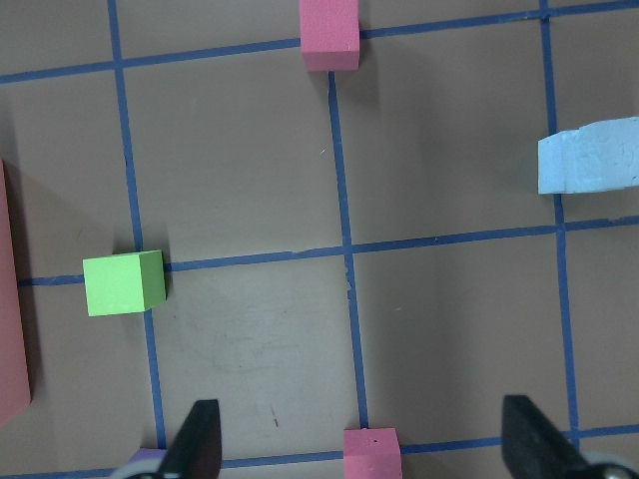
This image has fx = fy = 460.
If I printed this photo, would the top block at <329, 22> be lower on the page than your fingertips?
no

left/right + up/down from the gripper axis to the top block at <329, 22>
left: 7 millimetres / up: 240 millimetres

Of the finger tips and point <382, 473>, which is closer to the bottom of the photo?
point <382, 473>

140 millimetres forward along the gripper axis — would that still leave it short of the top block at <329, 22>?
yes

